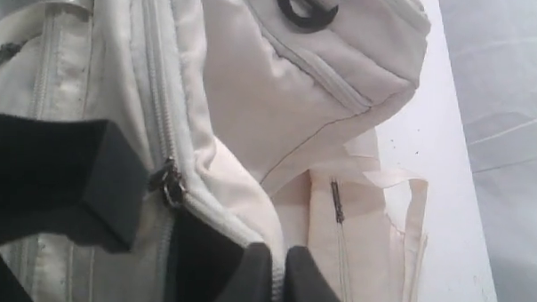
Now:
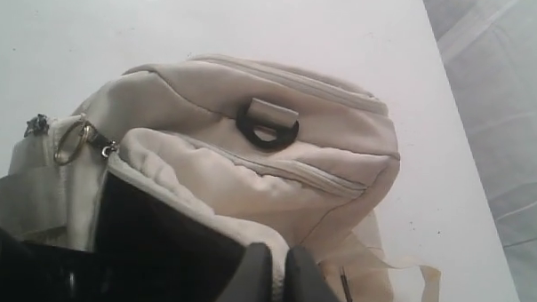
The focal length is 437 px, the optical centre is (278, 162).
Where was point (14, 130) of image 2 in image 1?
out of view
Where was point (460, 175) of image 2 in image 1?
[441, 97]
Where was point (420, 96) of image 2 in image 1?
hidden
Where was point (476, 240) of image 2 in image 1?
[449, 163]
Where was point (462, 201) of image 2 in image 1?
[441, 123]
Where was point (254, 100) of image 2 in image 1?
out of view
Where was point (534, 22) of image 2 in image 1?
out of view
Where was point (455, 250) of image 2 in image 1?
[430, 171]
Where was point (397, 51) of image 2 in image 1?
out of view
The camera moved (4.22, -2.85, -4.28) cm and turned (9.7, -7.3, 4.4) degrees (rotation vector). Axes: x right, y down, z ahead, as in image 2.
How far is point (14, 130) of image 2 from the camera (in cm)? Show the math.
In image 1: out of view, so can't triangulate
Depth by eye ≈ 40.9 cm
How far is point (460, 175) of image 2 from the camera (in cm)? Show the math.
In image 1: (441, 97)
Lens distortion: small
With the camera's turn undone = (441, 97) rotated by (-9.7, 7.3, -4.4) degrees = (502, 155)
Shift in x = 502 - 460 = 42 px
Pixels from centre = 502 - 278 = 224 px
Depth = (focal length × move right - pixels from centre × move ahead) / shift = (437 × 4.22 - 224 × (-4.28)) / 42 = (1844.14 - (-958.72)) / 42 = 2802.86 / 42 = 66.7 cm
